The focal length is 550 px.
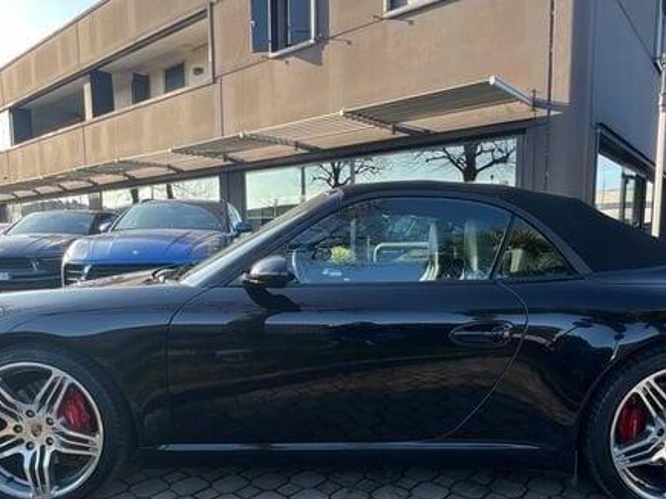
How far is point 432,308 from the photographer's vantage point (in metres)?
2.23

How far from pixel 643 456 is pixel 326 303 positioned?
1501 millimetres

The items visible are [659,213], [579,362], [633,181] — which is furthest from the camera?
[633,181]

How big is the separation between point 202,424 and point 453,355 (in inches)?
42.9

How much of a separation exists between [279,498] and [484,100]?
21.7 feet

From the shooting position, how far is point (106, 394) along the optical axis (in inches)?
91.7

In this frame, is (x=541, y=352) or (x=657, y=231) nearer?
(x=541, y=352)

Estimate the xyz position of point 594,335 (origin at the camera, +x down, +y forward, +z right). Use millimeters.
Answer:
(360, 2198, 1076)

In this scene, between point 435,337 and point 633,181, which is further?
point 633,181

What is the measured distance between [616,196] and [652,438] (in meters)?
8.88

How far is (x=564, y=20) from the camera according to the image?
24.6ft

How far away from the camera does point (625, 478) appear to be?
2.20 metres

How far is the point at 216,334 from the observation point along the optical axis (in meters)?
2.29

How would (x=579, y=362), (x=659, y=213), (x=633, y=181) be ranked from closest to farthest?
(x=579, y=362)
(x=659, y=213)
(x=633, y=181)

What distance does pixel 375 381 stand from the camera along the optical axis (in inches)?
88.0

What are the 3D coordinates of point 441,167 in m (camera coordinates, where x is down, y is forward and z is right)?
(-1.29, 9.09, 1.79)

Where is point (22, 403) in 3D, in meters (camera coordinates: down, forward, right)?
(0.68, 2.42, -1.35)

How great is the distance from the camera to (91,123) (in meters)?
16.8

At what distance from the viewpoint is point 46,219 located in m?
9.59

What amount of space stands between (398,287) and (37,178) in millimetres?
20209

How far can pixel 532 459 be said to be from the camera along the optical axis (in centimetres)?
222

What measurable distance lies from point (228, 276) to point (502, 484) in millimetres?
1604

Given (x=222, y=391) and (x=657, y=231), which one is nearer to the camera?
(x=222, y=391)
